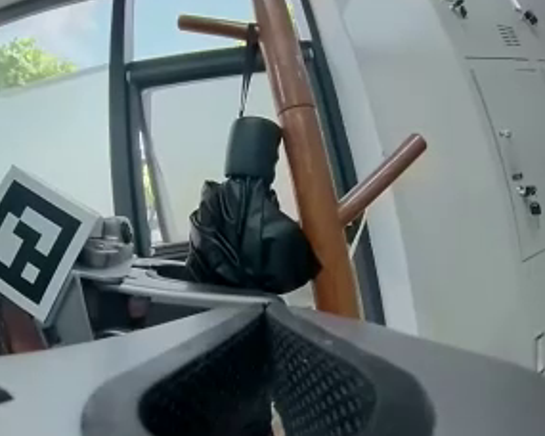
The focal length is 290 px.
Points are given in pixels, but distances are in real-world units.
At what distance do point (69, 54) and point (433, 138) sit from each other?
155.1cm

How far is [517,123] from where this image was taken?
491 mm

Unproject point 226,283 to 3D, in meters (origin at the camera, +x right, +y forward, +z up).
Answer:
(-0.029, 0.184, -0.042)

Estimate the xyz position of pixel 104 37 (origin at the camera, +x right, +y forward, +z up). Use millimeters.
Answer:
(-816, 1080, 830)

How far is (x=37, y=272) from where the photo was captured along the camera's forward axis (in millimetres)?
131

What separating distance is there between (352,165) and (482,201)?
2.090 ft

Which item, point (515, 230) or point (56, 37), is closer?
point (515, 230)

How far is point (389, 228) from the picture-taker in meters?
0.958

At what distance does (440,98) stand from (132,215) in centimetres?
106.2

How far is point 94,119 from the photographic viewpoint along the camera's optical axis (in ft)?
3.515

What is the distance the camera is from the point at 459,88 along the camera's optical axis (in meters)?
0.505

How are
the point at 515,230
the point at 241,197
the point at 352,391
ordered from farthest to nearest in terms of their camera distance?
the point at 515,230, the point at 241,197, the point at 352,391

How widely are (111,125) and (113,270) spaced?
1105 mm

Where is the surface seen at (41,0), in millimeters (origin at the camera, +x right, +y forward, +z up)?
(-1279, 1020, 1110)

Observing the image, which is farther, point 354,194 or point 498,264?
point 498,264

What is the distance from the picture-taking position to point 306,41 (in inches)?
45.65

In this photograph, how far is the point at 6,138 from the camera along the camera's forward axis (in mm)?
1021

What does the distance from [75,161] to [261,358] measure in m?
1.287

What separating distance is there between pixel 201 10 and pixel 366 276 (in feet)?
4.775

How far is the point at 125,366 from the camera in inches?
2.63

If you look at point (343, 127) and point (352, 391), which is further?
point (343, 127)

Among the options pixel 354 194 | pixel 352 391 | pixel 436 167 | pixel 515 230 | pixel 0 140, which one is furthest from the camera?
pixel 0 140

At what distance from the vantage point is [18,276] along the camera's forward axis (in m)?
0.128
